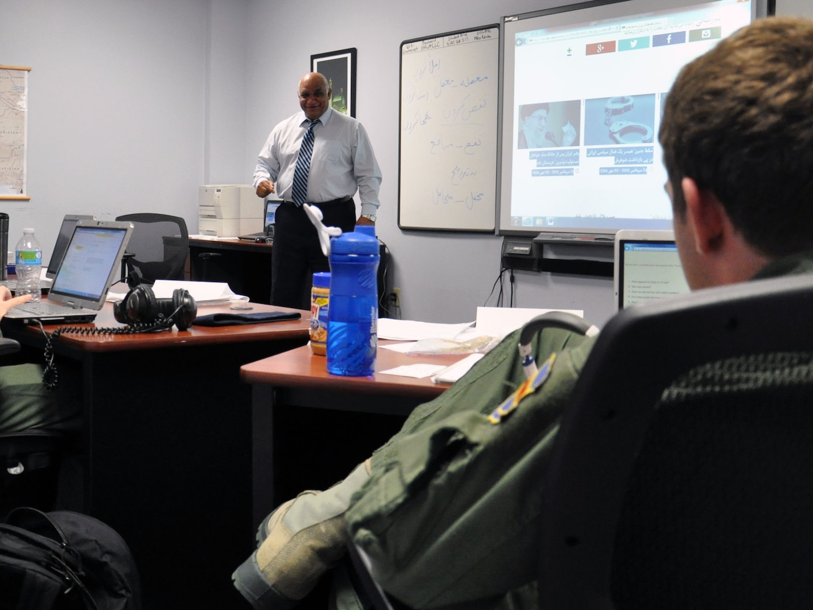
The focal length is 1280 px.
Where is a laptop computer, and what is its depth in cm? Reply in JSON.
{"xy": [80, 275], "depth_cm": 337.3}
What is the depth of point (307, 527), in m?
1.978
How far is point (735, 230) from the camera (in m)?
1.561
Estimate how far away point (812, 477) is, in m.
1.431
